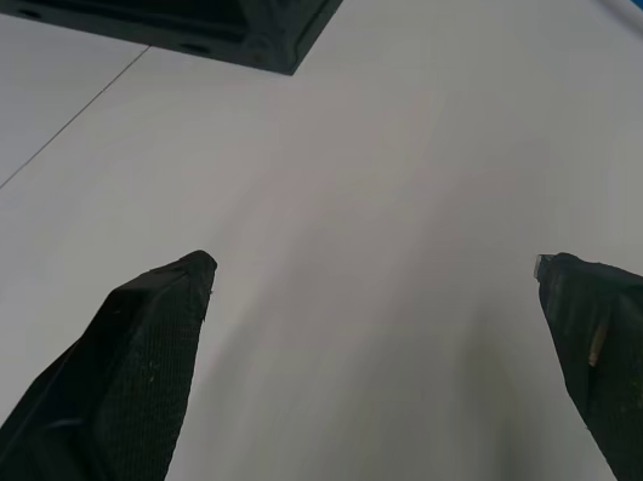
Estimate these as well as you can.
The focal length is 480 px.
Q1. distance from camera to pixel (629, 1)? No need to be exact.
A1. Approximately 20 cm.

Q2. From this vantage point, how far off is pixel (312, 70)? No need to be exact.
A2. Approximately 22 cm.

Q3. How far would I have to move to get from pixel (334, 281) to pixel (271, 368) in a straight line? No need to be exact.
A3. Approximately 4 cm.

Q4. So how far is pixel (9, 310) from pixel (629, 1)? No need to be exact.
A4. Approximately 29 cm.

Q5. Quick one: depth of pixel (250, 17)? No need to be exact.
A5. Approximately 20 cm.

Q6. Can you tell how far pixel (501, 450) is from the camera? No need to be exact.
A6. Approximately 12 cm.

